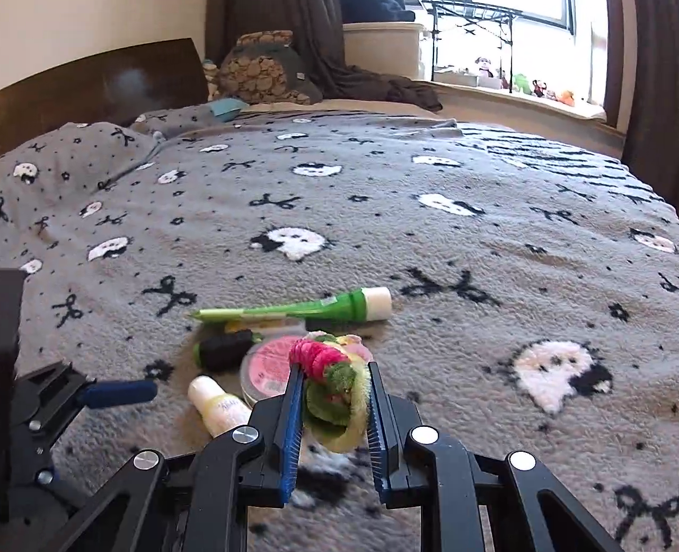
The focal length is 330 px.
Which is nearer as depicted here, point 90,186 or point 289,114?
point 90,186

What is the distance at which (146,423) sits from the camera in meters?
0.188

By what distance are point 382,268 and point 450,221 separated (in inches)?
5.32

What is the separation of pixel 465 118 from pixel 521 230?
3.985ft

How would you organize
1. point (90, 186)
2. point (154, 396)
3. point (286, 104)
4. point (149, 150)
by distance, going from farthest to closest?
1. point (286, 104)
2. point (149, 150)
3. point (90, 186)
4. point (154, 396)

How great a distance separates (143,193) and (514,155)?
34.23 inches

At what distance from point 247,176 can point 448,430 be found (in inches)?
21.43

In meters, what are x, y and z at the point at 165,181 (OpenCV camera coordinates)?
(-0.384, -0.216, 0.632)

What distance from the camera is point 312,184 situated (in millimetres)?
518

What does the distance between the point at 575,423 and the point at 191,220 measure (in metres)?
0.521

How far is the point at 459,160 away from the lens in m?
0.594

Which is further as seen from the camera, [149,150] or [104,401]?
[149,150]

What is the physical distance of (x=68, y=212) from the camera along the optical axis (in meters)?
0.593

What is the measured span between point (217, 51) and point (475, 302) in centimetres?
189.9

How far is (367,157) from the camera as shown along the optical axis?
0.611 metres

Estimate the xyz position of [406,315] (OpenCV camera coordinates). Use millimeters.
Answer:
(57, 33, 270)

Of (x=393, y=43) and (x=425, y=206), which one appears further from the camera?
(x=393, y=43)

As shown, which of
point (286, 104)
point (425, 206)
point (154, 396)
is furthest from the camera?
point (286, 104)

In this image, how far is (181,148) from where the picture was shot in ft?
2.790

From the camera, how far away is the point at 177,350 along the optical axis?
249mm

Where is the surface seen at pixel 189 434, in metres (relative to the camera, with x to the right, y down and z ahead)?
(-0.101, 0.106, 0.184)

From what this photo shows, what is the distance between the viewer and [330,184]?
20.17 inches

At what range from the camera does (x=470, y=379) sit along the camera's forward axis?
213mm
